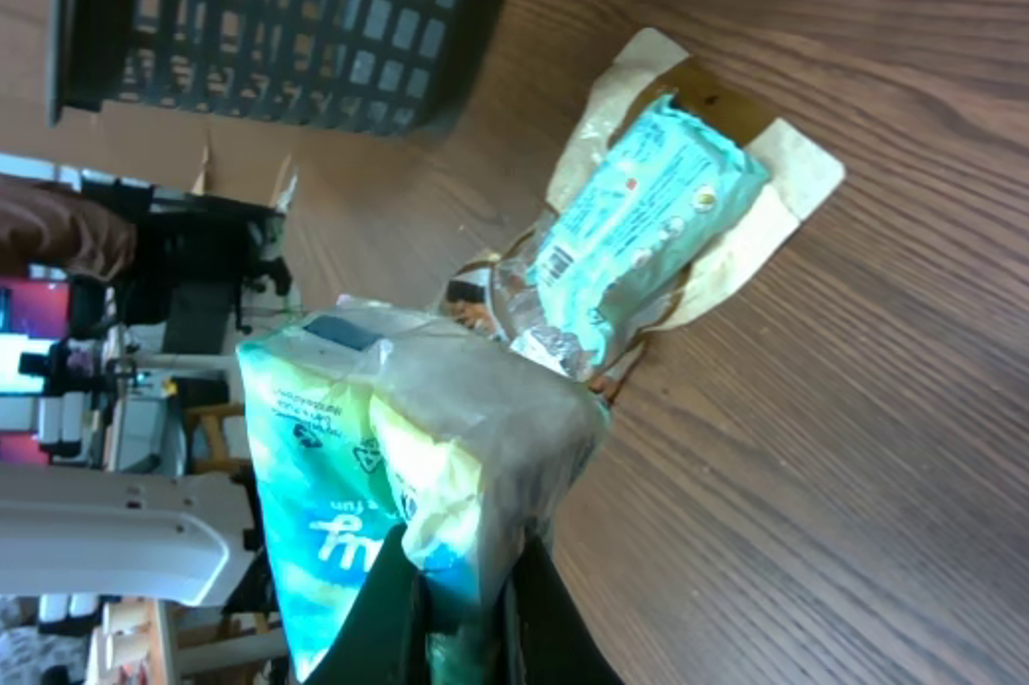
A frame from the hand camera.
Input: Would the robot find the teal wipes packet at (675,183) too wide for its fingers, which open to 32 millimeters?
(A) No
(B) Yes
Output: B
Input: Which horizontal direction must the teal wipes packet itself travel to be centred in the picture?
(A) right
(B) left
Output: B
